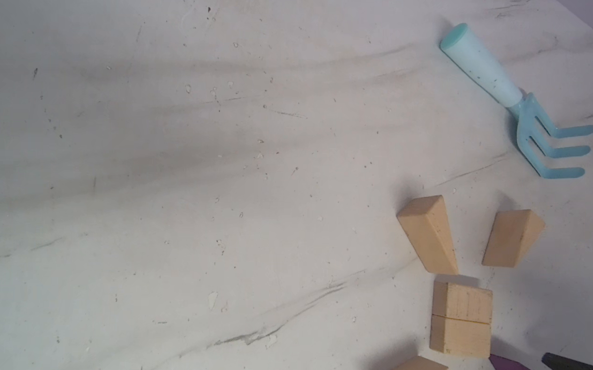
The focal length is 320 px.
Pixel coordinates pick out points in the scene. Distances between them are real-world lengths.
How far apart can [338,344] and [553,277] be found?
0.297 metres

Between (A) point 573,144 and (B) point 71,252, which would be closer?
(B) point 71,252

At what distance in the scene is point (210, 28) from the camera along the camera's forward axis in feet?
0.797

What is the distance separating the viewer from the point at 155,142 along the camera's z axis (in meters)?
0.208

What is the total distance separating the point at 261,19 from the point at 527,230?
0.308 meters

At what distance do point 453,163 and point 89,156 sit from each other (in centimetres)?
33.3

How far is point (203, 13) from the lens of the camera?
242mm

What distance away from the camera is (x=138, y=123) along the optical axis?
20.4cm

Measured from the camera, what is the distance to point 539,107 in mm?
432

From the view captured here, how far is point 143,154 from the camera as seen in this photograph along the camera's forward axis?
0.203 metres

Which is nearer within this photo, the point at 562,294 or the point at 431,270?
the point at 431,270

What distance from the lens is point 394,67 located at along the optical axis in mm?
335

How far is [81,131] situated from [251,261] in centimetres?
14.3

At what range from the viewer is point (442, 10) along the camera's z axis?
14.98 inches

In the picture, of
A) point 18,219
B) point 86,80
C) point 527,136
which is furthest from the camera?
point 527,136

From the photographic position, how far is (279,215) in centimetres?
25.0

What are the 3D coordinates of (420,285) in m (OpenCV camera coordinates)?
(0.111, 0.088, 0.315)

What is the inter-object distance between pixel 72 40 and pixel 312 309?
0.818 feet

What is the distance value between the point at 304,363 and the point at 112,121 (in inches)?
8.60

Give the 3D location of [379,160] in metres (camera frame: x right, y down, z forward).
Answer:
(0.070, -0.019, 0.310)

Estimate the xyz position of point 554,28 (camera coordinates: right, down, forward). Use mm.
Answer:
(305, -175, 480)

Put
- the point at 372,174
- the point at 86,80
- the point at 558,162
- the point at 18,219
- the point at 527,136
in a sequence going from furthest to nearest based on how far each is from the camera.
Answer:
the point at 558,162, the point at 527,136, the point at 372,174, the point at 86,80, the point at 18,219

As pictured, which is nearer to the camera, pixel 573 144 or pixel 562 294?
pixel 562 294
